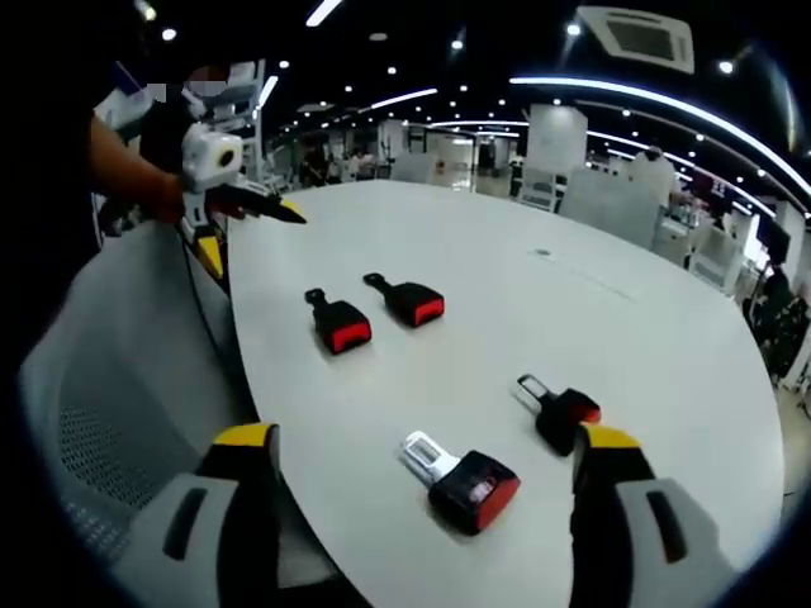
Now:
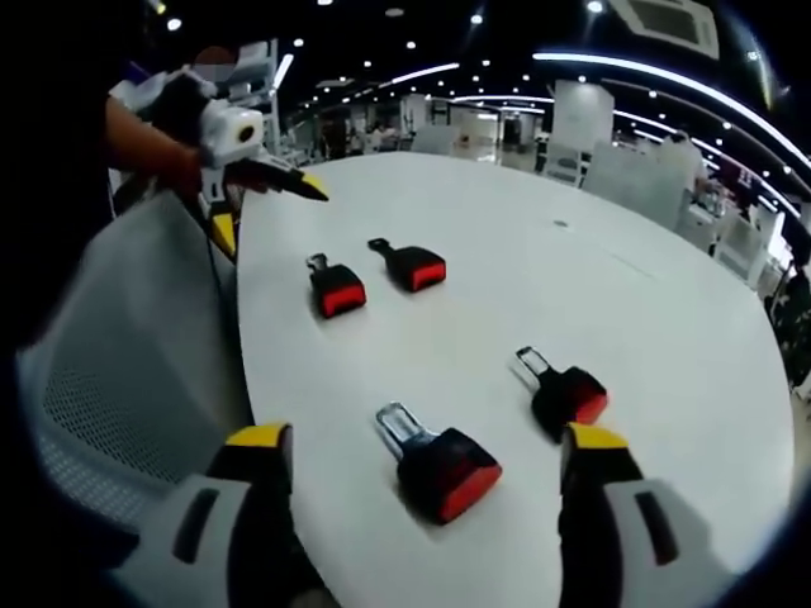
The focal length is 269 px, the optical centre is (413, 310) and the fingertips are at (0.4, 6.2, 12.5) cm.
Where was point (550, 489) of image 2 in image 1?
[562, 495]
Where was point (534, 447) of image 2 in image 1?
[543, 462]
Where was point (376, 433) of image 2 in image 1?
[403, 463]
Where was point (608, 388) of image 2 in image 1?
[600, 404]
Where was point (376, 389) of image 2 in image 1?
[395, 423]
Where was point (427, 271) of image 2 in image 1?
[427, 307]
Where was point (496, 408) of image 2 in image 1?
[503, 432]
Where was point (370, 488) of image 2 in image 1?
[403, 512]
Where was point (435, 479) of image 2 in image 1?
[466, 495]
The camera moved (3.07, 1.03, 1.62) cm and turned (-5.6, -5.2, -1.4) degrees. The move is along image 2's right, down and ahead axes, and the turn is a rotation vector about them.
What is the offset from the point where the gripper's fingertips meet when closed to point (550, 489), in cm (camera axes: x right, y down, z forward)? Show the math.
In image 1: (562, 495)
Lens distortion: too large to triangulate
Depth ≈ 13.3 cm
Right of the camera ≈ 9.2 cm
Down from the camera ≈ 12.0 cm
From the fingertips = (right, down, depth) − fingertips = (9.2, 12.0, 13.3) − (0.4, 6.2, 12.5) = (8.8, 5.8, 0.8) cm
Between the fingers? no
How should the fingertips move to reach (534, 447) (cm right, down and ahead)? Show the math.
In image 1: (543, 462)
Lens distortion: too large to triangulate
Depth ≈ 15.9 cm
Right of the camera ≈ 8.5 cm
Down from the camera ≈ 9.8 cm
From the fingertips = (right, down, depth) − fingertips = (8.5, 9.8, 15.9) − (0.4, 6.2, 12.5) = (8.1, 3.6, 3.4) cm
Between the fingers? no
